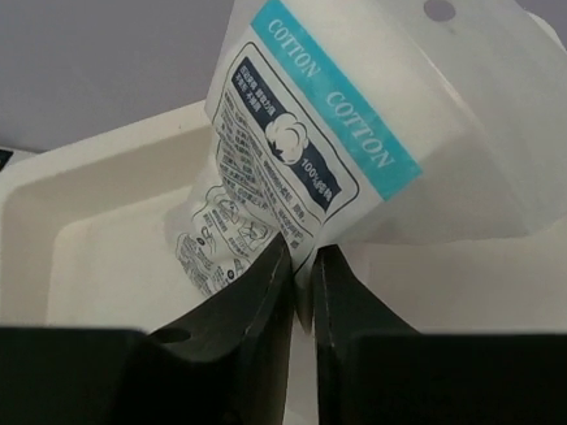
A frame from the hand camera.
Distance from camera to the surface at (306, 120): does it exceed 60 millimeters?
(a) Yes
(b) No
a

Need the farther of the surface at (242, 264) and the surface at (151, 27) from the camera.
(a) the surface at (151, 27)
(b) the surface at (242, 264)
a

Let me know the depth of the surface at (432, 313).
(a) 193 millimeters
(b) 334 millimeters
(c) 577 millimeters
a

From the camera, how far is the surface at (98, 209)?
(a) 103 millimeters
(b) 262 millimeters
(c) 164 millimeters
b

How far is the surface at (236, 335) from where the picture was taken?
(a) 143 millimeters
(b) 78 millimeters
b

